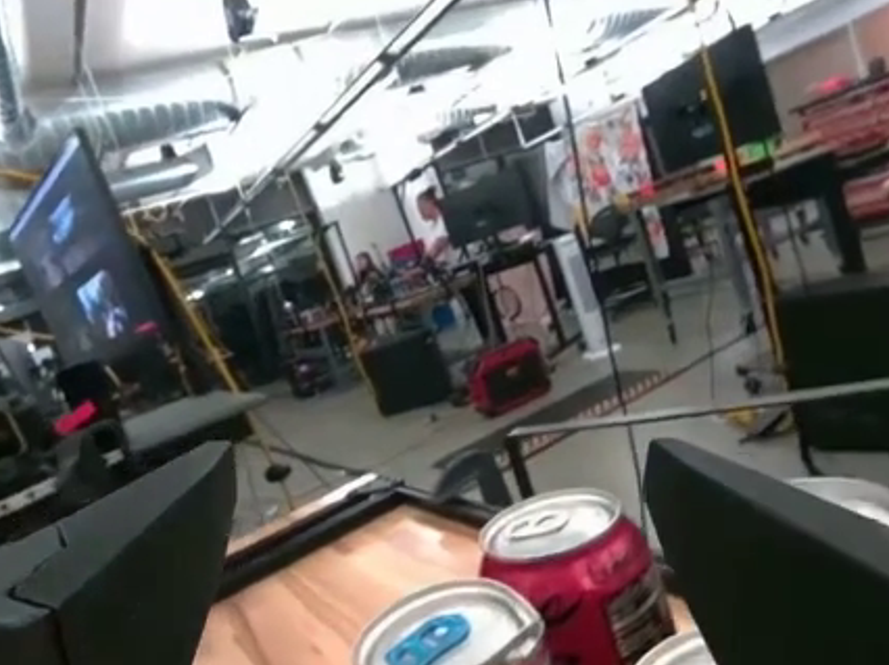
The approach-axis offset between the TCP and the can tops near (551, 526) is 11.1 cm.
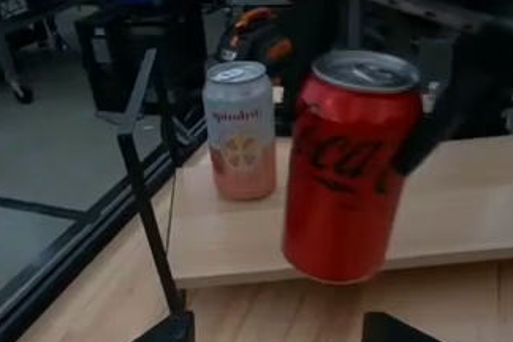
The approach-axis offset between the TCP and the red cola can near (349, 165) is 16.5 cm.
